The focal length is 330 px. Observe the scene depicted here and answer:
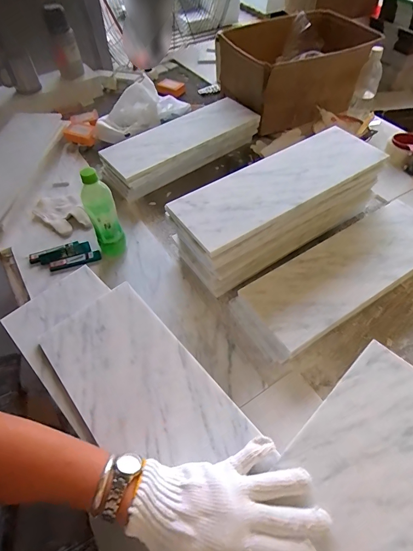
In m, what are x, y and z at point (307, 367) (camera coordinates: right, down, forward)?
(0.183, 0.168, 0.608)

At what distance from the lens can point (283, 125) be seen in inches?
41.92

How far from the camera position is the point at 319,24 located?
3.738ft

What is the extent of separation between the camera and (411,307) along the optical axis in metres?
0.677

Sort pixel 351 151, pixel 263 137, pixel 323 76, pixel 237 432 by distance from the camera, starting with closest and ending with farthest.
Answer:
pixel 237 432, pixel 351 151, pixel 323 76, pixel 263 137

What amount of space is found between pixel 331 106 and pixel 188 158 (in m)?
0.506

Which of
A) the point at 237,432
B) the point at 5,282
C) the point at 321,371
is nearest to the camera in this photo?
the point at 237,432

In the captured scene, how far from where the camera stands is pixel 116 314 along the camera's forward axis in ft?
1.628

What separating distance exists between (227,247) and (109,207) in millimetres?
272

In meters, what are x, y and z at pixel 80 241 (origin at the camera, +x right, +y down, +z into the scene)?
(-0.300, -0.082, 0.797)

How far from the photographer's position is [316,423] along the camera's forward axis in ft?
1.256

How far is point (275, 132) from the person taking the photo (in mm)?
1075

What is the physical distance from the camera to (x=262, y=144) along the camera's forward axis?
103.3 centimetres

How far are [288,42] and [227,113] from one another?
1.703 ft

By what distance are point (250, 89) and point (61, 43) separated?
27.84 inches

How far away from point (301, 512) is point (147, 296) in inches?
19.36

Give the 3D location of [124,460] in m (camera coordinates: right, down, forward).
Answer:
(-0.079, 0.179, 0.323)

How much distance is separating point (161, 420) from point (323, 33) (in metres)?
1.343

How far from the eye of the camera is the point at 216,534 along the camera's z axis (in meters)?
0.298

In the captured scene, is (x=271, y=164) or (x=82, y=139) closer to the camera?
(x=271, y=164)

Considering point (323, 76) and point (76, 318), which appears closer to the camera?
point (76, 318)

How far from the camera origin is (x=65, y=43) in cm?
117.4

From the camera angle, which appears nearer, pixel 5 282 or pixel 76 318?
pixel 76 318
